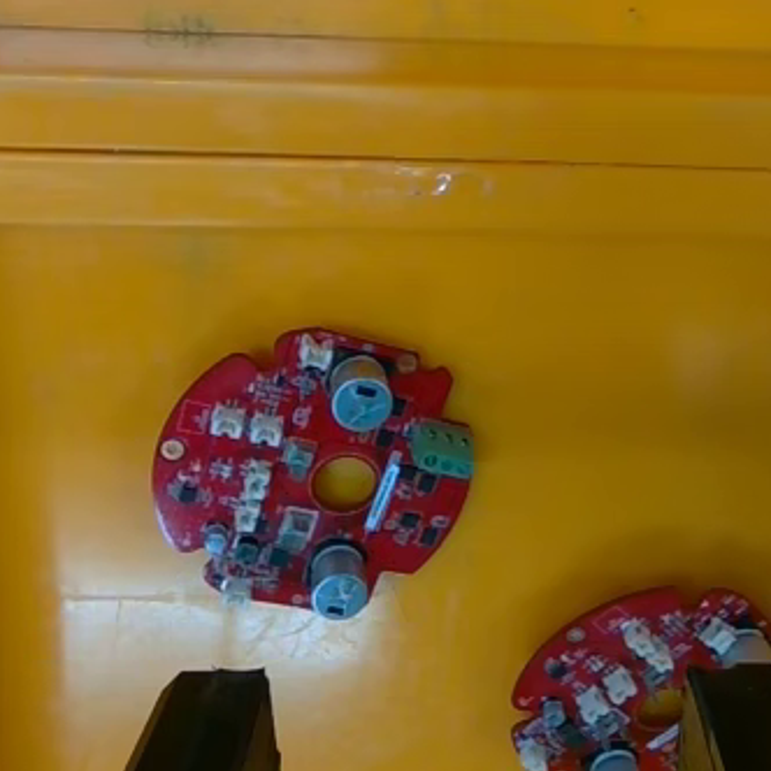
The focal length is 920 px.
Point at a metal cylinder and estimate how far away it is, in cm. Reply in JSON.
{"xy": [337, 579], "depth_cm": 26.3}
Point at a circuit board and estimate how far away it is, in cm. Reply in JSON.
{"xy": [240, 465], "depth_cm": 25.9}
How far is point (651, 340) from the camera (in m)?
0.269
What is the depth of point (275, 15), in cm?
23.7
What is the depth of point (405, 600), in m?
0.291
